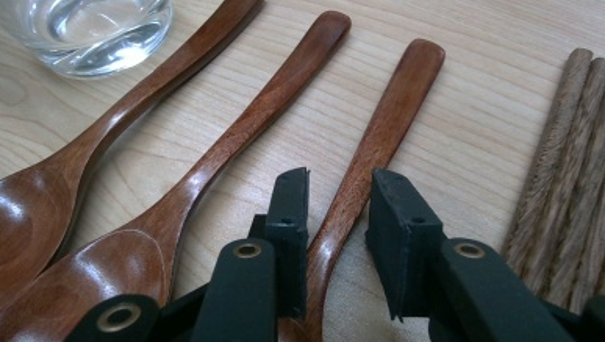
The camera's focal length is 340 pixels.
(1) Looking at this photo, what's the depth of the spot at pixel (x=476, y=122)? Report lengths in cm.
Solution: Roughly 13 cm.
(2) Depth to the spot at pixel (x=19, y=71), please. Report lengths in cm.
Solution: 15 cm, roughly.
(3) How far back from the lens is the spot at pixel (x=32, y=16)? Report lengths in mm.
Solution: Maybe 150 mm.
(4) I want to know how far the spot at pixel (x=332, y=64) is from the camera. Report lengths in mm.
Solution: The spot at pixel (x=332, y=64) sits about 146 mm away.
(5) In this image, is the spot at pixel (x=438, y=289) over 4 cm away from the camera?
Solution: yes
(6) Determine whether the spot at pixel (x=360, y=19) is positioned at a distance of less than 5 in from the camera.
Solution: no
